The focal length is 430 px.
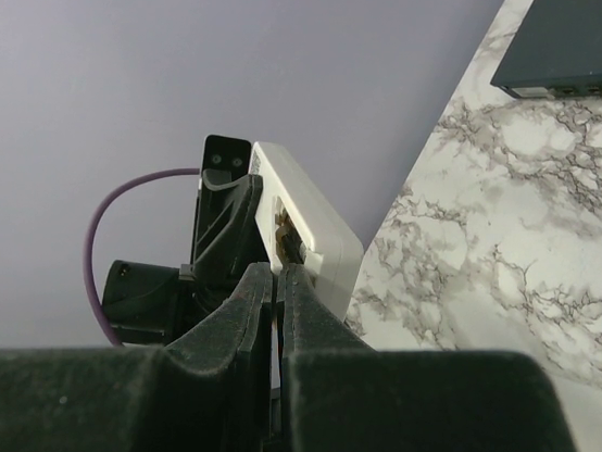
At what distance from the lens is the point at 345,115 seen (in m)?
0.689

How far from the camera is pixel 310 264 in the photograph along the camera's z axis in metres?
0.146

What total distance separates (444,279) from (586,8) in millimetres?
325

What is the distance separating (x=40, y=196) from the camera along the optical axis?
625mm

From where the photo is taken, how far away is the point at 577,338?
0.358 m

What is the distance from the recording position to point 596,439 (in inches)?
12.53

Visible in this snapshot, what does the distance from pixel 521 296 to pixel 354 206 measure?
0.359 meters

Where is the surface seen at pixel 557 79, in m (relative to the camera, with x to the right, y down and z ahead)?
(0.262, -0.149, 0.431)

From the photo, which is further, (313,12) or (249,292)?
(313,12)

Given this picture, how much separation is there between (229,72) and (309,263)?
551 mm

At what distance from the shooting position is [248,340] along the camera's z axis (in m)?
0.082

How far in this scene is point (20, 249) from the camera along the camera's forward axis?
0.643m

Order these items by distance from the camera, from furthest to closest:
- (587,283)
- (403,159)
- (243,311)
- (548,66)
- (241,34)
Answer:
1. (403,159)
2. (241,34)
3. (548,66)
4. (587,283)
5. (243,311)

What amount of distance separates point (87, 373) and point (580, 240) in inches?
17.57

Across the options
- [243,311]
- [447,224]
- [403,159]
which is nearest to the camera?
[243,311]

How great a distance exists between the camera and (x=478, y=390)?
32 mm

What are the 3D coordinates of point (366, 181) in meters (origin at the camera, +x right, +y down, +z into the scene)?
(0.113, -0.076, 0.733)

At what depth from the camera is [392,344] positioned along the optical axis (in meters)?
0.566

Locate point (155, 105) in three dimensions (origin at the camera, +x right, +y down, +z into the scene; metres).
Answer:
(-0.213, -0.177, 0.621)

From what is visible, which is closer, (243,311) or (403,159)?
(243,311)

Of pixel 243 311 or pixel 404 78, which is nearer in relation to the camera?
pixel 243 311

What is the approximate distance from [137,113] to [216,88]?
0.122 meters

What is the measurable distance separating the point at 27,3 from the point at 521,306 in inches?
27.24
